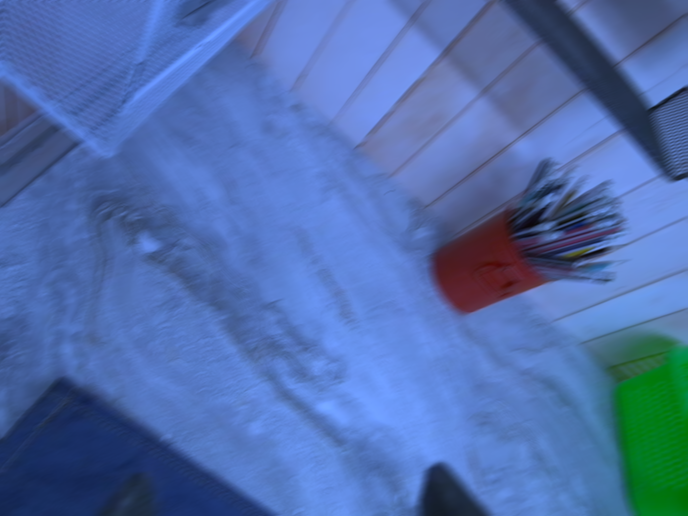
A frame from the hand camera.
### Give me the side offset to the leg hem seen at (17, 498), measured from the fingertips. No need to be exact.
Left: 17 centimeters

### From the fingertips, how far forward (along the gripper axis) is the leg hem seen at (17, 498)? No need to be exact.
11 centimeters

